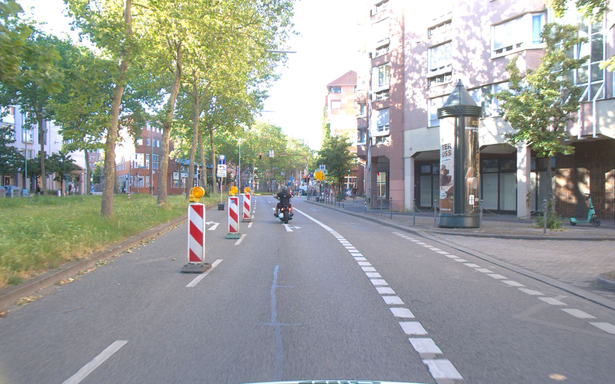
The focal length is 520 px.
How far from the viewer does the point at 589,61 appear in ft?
69.7

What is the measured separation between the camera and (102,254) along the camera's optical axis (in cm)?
1056

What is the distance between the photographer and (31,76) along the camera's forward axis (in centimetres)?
762

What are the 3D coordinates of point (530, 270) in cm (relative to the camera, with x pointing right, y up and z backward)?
(430, -155, -1021)

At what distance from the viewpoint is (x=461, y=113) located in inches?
753

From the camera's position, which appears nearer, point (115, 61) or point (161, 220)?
point (115, 61)

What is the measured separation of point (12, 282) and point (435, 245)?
35.3 feet

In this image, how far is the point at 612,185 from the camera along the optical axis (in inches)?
883

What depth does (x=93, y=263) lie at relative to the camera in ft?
32.1

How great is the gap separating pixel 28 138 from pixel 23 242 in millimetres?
72818

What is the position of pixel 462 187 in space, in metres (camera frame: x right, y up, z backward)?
(5.57, 0.04, -19.15)

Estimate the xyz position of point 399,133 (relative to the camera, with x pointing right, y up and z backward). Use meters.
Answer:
(5.26, 3.21, -31.45)

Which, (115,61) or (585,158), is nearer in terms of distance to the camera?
(115,61)

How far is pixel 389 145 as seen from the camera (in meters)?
32.2

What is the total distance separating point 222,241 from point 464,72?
17.4 m

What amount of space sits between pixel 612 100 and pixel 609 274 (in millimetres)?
13625

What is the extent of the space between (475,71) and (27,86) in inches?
899

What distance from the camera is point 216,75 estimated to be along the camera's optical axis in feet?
119

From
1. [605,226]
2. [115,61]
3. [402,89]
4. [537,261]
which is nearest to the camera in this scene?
[537,261]

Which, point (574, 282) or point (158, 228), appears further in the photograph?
point (158, 228)

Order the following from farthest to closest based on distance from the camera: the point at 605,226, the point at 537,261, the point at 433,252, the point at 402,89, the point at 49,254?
the point at 402,89
the point at 605,226
the point at 433,252
the point at 537,261
the point at 49,254

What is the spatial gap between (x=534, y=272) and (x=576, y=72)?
15.0 m

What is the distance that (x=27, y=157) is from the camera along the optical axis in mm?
72951
